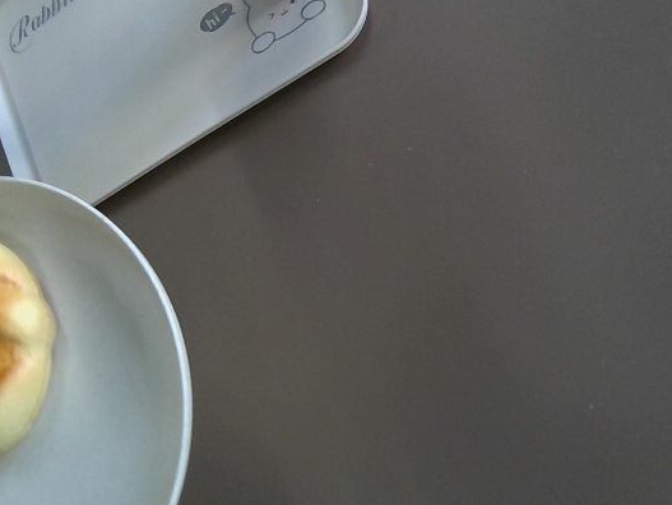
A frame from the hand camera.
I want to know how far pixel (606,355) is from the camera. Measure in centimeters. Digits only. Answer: 33.9
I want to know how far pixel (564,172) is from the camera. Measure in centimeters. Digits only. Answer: 35.1
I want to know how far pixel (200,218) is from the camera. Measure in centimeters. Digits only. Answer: 42.3
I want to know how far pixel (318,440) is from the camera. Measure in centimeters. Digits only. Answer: 38.7
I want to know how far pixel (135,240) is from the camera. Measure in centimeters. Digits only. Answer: 43.9
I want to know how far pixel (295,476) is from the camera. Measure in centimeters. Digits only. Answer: 39.0
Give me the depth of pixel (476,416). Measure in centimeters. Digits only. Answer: 35.8
